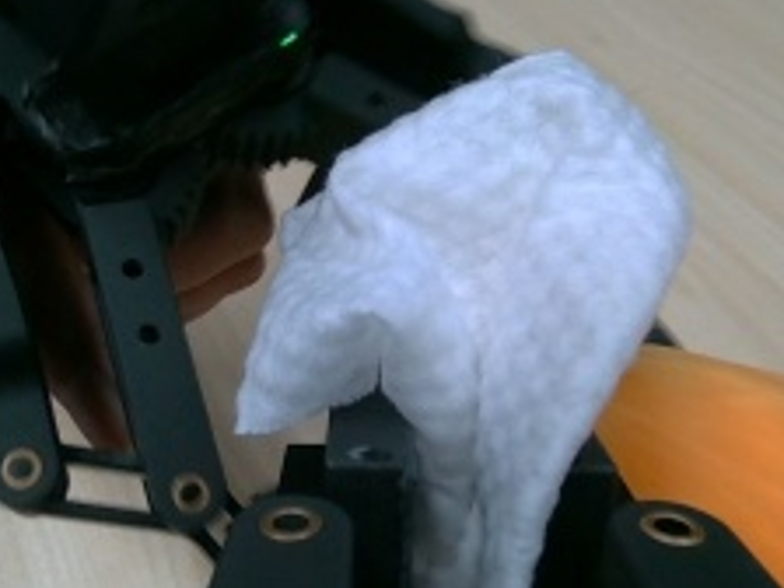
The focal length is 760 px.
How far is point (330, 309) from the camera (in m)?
0.08
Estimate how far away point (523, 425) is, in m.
0.08
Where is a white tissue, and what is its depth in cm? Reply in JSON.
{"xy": [488, 243], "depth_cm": 8.1}
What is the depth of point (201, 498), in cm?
10.5
